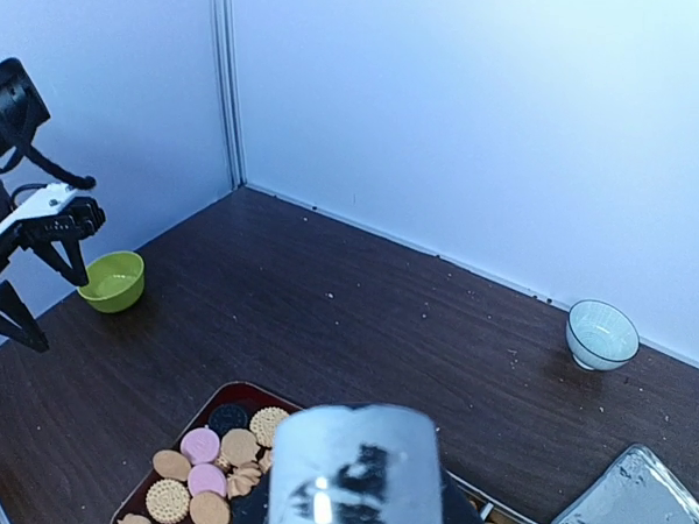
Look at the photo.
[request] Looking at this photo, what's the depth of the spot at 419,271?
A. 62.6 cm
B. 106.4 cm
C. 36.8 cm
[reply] A. 62.6 cm
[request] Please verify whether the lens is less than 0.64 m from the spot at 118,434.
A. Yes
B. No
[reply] A. Yes
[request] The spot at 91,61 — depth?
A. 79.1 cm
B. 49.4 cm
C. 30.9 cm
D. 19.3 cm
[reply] B. 49.4 cm
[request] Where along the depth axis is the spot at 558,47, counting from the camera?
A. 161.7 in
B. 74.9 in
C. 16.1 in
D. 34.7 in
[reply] C. 16.1 in
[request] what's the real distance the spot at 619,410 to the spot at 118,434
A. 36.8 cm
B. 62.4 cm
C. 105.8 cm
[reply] B. 62.4 cm
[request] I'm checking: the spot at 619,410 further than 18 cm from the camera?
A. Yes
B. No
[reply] A. Yes
